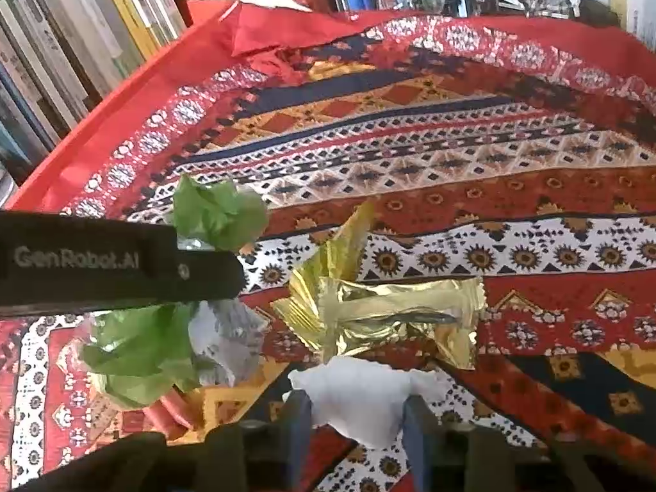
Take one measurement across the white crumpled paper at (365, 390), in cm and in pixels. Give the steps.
Actual size ≈ 2.6 cm
Edges: (357, 442), (371, 361)
Apparent size = √((371 - 357)² + (442 - 361)²) = 82 px
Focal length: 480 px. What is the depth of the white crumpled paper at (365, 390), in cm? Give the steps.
Distance = focal length × actual size / apparent size = 480 × 2.6 / 82 = 15.2 cm
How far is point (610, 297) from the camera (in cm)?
20.8
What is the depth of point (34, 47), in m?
0.370
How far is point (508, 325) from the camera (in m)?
0.215
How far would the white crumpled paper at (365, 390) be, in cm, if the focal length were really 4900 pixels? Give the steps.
Distance = focal length × actual size / apparent size = 4900 × 2.6 / 82 = 155.4 cm
